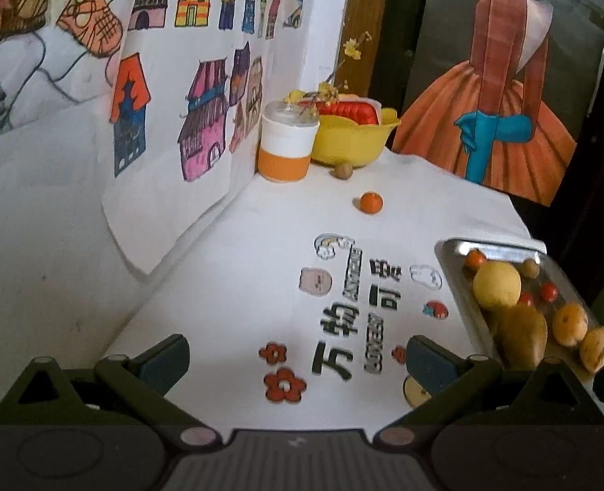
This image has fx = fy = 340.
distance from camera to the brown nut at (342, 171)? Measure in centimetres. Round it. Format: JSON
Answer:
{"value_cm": 54}
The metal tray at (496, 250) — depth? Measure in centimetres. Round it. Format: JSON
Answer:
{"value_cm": 42}
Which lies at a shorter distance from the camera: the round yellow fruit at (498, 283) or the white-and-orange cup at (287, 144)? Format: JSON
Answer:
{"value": "round yellow fruit"}
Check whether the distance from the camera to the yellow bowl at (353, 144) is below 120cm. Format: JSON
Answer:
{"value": true}
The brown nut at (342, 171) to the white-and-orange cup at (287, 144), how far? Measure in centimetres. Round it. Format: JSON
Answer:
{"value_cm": 12}
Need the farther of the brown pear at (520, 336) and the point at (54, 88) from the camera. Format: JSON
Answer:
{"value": "brown pear at (520, 336)"}
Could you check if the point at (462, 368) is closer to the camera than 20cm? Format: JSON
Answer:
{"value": true}
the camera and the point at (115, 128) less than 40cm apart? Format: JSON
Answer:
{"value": true}
